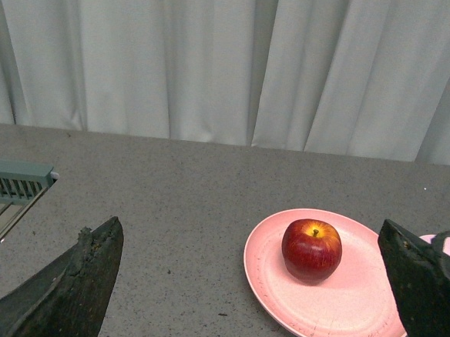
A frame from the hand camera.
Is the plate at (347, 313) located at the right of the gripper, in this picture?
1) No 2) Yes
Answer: 2
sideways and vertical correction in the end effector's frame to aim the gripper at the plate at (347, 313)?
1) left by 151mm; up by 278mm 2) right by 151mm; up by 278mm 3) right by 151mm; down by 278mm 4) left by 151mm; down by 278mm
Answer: 3
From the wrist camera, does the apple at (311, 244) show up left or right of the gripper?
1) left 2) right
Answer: 2
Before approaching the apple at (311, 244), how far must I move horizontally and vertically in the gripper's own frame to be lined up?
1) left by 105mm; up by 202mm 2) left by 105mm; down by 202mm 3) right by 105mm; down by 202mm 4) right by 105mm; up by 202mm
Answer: 3
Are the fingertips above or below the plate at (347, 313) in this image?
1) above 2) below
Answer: 1
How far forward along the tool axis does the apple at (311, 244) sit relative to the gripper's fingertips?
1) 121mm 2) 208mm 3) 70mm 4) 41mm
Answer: 2
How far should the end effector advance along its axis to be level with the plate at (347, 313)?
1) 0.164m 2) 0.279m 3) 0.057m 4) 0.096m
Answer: 1
